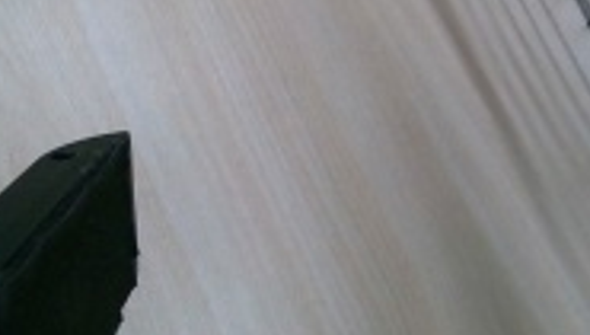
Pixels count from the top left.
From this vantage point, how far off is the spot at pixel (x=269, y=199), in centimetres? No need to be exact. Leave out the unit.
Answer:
21
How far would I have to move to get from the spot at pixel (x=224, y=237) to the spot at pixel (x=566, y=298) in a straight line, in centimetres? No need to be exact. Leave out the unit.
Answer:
10
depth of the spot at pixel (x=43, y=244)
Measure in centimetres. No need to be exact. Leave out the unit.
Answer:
7
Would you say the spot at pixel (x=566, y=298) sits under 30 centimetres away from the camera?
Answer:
Yes.
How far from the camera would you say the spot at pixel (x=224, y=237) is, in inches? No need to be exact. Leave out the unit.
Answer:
8
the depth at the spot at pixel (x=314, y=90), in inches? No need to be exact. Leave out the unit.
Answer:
8
